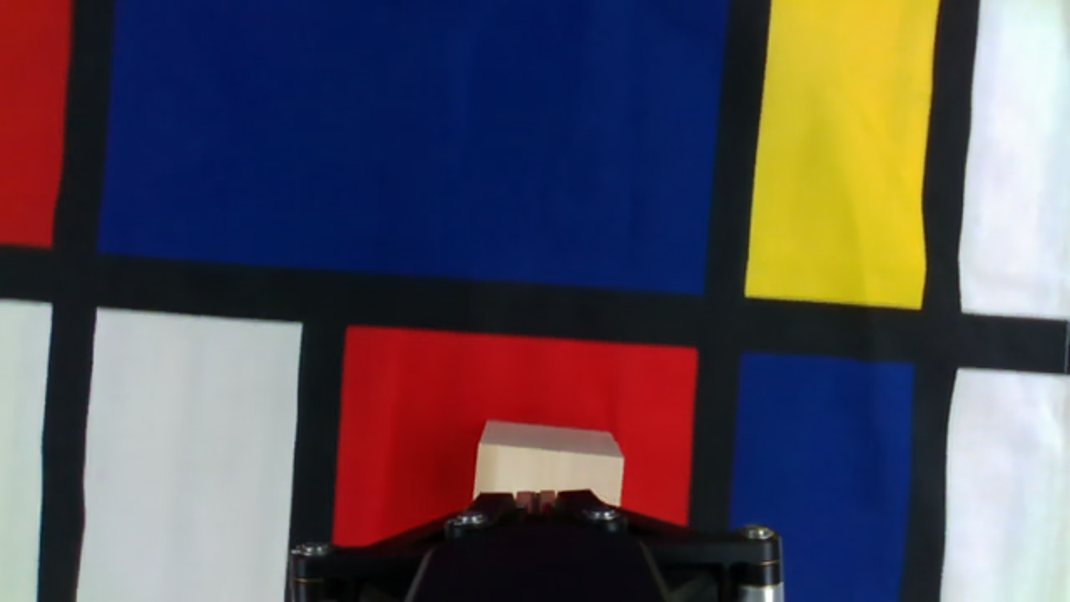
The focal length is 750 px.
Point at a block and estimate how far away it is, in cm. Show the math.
Pixel: (537, 459)
Endpoints: (477, 457), (622, 467)
Apparent size = √((622 - 477)² + (467 - 457)²) = 145 px
Actual size ≈ 6.0 cm
Distance from the camera = focal length × actual size / apparent size = 750 × 6.0 / 145 = 31.0 cm
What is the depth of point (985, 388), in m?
0.38
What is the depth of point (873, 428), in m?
0.38
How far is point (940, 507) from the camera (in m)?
0.38
